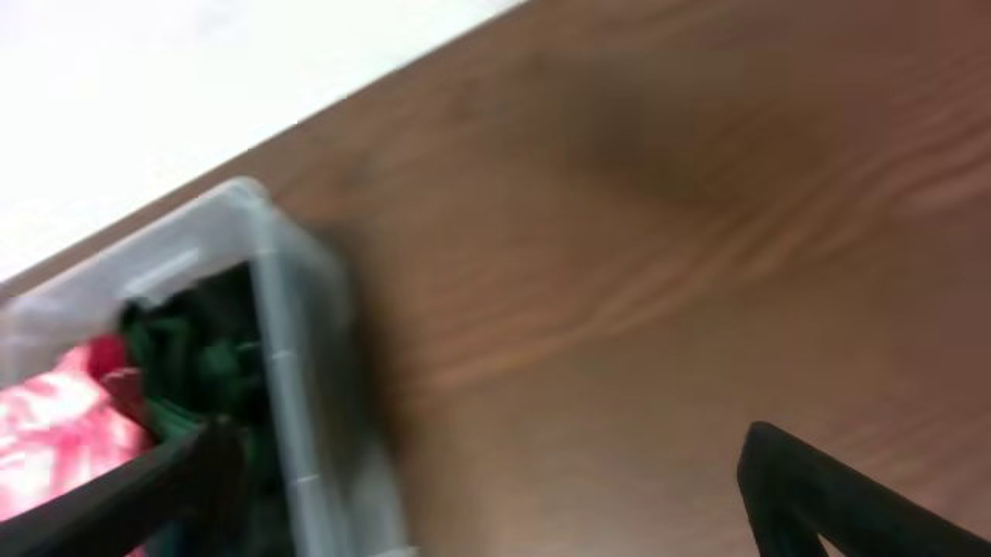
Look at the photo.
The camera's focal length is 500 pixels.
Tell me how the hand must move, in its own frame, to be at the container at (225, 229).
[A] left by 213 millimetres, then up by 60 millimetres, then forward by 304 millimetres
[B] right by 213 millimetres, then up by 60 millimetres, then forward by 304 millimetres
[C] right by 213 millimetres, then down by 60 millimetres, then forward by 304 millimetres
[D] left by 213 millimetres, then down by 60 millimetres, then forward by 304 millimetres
D
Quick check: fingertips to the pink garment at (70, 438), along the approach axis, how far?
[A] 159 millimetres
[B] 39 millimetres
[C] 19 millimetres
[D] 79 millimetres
A
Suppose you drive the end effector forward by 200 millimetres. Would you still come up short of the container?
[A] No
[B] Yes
B
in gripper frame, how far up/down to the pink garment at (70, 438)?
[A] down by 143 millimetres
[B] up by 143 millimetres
A
